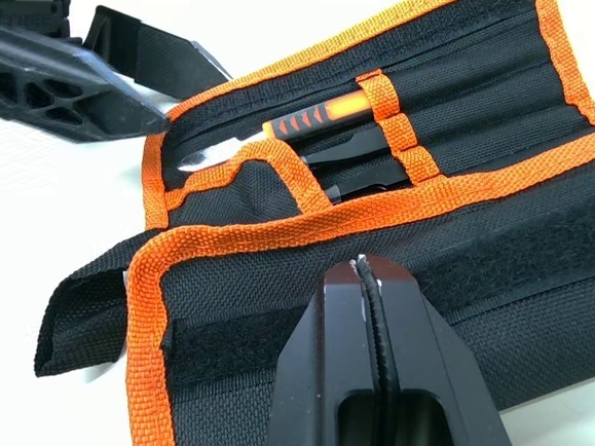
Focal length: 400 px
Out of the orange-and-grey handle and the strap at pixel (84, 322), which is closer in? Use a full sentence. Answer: From the camera's viewpoint, the closer of the orange-and-grey handle and the strap at pixel (84, 322) is the strap.
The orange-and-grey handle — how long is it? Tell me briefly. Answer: End to end, the orange-and-grey handle spans about 39 mm.
